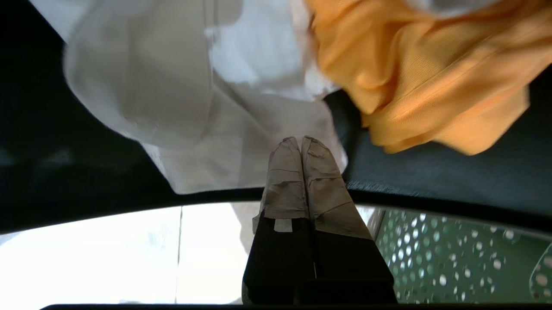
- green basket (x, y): column 453, row 258
